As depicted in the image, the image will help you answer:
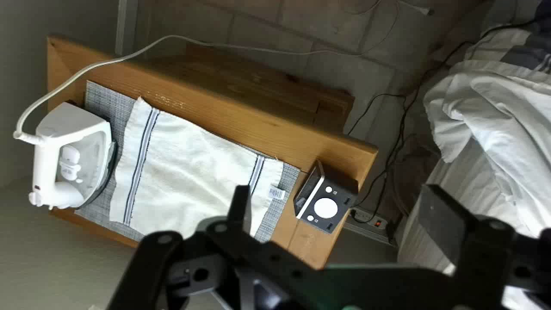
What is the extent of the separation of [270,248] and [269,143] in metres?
0.499

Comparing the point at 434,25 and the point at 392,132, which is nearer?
the point at 434,25

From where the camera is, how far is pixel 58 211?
0.748m

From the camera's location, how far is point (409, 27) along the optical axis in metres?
1.058

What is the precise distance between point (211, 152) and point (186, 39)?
0.748m

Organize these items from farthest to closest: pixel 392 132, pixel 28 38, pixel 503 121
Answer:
pixel 392 132, pixel 28 38, pixel 503 121

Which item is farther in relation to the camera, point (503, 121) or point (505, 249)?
point (503, 121)

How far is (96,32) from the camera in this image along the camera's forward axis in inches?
41.88

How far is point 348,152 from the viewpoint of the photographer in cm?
57.2

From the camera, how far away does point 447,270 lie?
2.278 feet

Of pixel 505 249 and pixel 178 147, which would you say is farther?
pixel 178 147

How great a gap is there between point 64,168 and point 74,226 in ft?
0.974

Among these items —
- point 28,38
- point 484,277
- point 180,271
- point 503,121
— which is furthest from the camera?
point 28,38

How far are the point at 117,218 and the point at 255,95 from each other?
45.3cm

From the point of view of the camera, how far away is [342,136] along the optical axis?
579mm

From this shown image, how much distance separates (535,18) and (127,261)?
1.068m

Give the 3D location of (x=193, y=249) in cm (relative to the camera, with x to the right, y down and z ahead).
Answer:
(-3.0, 3.3, 11.2)

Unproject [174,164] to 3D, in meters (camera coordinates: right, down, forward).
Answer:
(-0.206, 0.015, 0.635)

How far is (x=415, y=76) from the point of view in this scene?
1.107 metres

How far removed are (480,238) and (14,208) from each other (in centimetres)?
106.1

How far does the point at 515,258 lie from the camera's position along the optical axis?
11.2 cm

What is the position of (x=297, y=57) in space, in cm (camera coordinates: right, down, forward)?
(7.3, -36.5, 115.6)

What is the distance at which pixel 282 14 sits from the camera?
111.5cm
